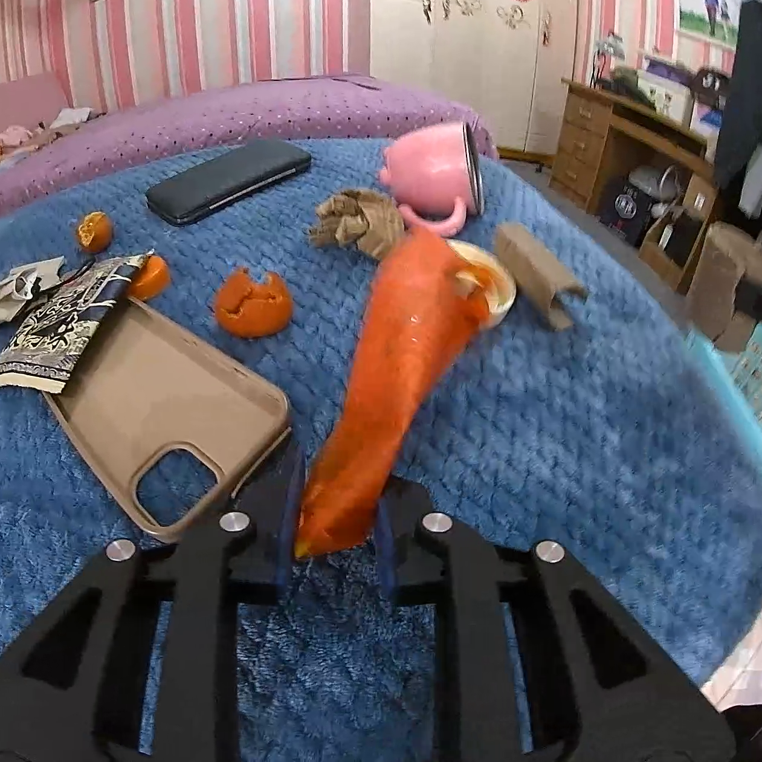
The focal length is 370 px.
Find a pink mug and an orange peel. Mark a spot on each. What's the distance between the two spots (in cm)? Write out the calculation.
Pink mug: pixel (434, 173), depth ≈ 23.6 cm
Orange peel: pixel (253, 303), depth ≈ 16.3 cm
Offset across the image ≈ 15.2 cm
Depth offset = 23.6 − 16.3 = 7.3 cm
Total distance = √(offset across the image² + depth offset²) = √(15.2² + 7.3²) = 16.9 cm
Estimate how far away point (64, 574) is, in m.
0.090
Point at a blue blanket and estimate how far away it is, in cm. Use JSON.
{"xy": [546, 436], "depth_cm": 13.8}
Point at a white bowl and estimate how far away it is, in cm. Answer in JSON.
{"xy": [500, 289], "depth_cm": 18.0}
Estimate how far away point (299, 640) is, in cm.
8.8
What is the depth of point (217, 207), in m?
0.283
